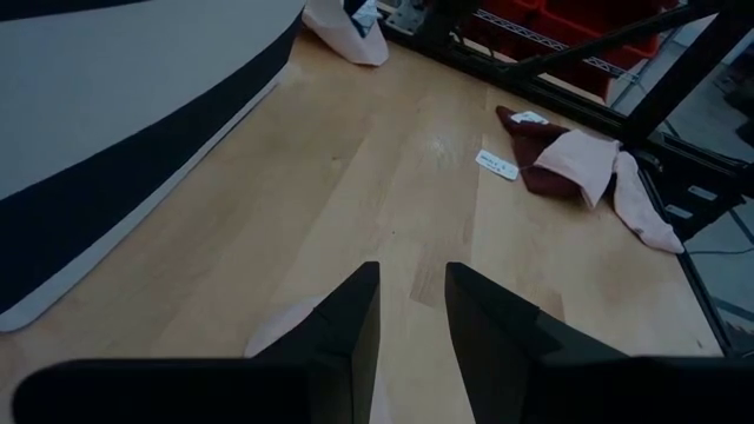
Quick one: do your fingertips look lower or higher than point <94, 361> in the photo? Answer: higher
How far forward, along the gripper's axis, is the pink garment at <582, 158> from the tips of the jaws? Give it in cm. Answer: 33.6
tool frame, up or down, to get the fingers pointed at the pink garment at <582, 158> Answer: down
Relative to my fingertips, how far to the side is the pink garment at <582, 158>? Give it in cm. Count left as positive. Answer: -22.1
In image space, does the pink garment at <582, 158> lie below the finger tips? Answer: no
